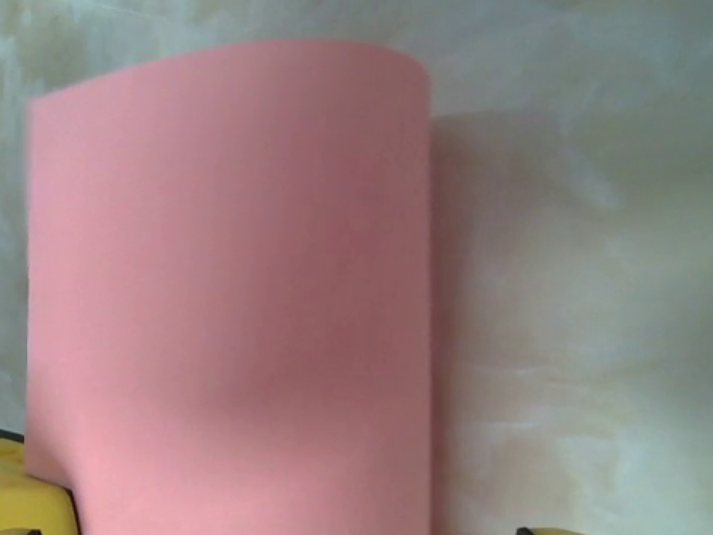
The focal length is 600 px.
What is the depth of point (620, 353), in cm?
11.9
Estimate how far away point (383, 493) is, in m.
0.125
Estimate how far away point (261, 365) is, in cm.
11.6
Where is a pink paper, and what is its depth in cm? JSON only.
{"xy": [228, 410], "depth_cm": 11.7}
